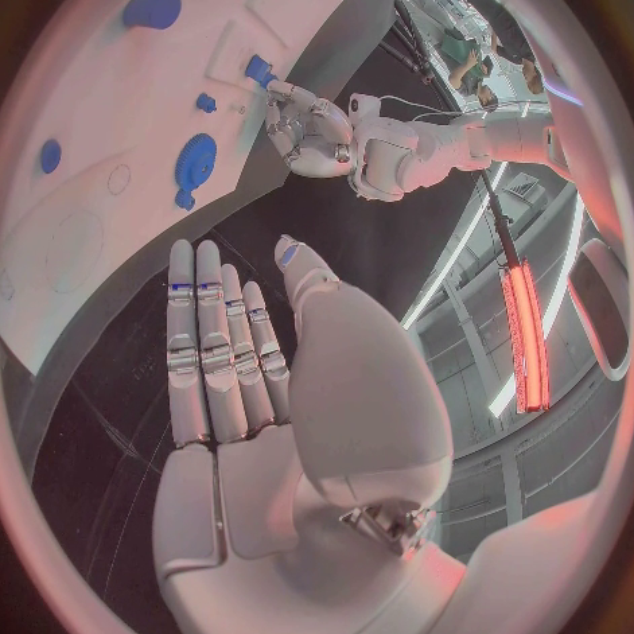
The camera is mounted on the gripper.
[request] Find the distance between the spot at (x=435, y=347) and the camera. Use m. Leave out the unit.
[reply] 2.586
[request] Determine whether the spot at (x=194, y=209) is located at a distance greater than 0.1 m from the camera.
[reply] yep
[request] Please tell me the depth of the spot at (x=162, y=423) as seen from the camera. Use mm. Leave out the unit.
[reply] 471
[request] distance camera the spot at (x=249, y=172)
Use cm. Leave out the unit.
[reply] 33.5
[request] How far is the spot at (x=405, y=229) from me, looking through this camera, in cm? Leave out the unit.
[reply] 99.6
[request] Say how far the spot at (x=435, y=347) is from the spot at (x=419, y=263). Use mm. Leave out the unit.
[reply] 2040
